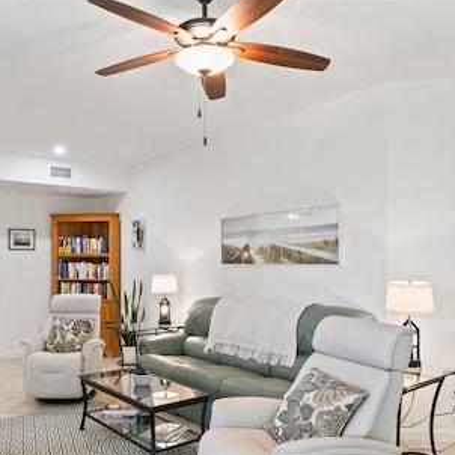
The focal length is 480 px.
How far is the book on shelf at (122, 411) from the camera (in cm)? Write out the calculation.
Edges: (101, 410), (138, 410)
True size ~ 27.0 cm
Apparent size = 138 - 101 = 37 px
Depth = focal length * true size / apparent size = 480 * 27.0 / 37 = 350.3 cm
